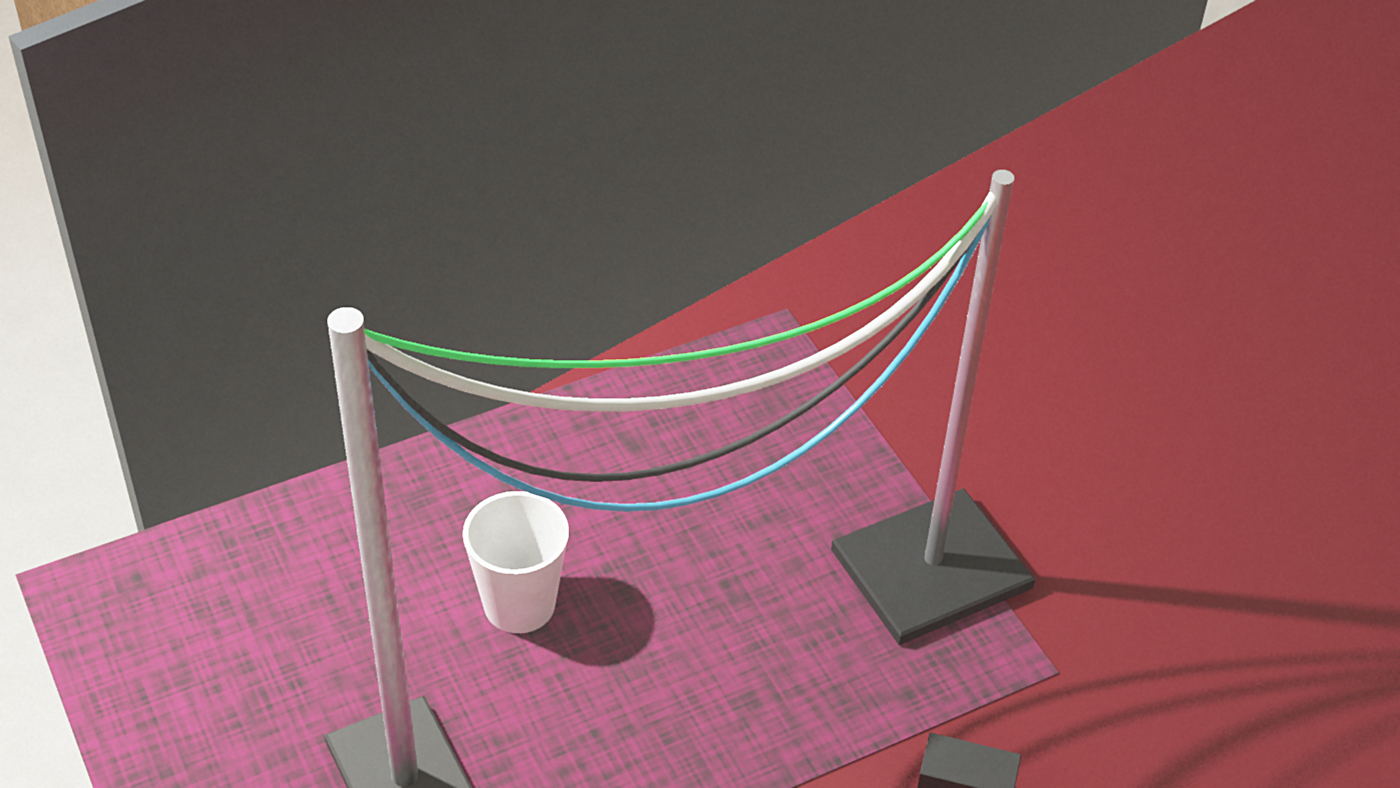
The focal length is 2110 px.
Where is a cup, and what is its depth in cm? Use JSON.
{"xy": [517, 546], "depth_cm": 153.3}
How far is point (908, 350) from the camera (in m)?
1.361
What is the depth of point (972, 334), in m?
1.379
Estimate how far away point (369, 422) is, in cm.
115.0
